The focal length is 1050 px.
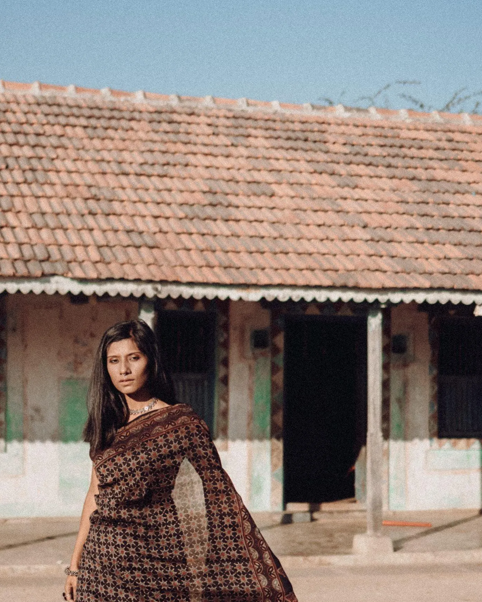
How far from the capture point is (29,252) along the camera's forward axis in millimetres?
9440

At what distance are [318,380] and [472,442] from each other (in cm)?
205

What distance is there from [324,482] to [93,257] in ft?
17.5

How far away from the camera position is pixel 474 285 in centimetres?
1013

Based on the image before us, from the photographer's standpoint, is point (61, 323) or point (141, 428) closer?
point (141, 428)

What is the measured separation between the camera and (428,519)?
12118mm

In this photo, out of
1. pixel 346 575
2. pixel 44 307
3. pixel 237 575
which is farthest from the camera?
pixel 44 307

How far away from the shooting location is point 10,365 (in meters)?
11.5

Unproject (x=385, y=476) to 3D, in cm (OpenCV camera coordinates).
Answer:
(174, 213, 1268)

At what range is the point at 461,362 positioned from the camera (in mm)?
13018

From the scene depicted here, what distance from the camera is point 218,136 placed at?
12.5m

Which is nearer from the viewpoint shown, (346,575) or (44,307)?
(346,575)

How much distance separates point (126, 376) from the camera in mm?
3817

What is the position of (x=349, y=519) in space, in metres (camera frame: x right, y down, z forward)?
(1.29, 2.60, 12.39)

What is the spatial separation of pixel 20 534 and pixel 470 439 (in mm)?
5612

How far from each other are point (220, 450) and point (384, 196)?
3.39 m

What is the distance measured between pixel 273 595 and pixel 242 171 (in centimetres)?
843

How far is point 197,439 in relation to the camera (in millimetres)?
3736

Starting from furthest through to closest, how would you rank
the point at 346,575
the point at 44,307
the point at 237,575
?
the point at 44,307 > the point at 346,575 > the point at 237,575

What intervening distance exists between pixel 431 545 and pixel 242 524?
700 cm

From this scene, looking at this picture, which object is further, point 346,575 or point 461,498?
point 461,498

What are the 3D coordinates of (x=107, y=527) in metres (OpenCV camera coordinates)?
(-0.47, 0.81, 3.67)

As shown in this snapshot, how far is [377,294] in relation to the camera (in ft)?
32.6
